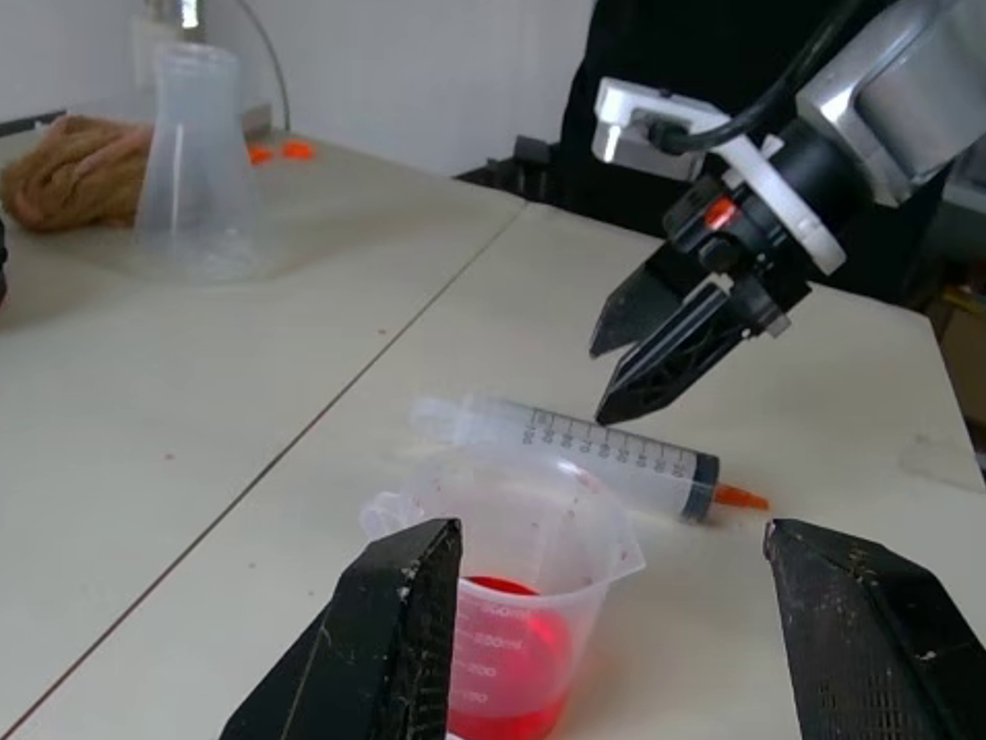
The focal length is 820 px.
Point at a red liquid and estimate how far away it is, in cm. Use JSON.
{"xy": [532, 668], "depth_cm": 26.7}
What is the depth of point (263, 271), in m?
0.552
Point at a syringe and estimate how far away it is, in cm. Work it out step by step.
Position in the image: (656, 476)
Edge pixels: (415, 410), (768, 506)
Size in pixels = √((768 - 415)² + (506 - 410)²) = 366 px
Physical size ≈ 19.7 cm
Distance from the camera = focal length × physical size / size in pixels = 820 × 19.7 / 366 = 44.1 cm
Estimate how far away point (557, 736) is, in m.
0.302
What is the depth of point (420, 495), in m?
0.290
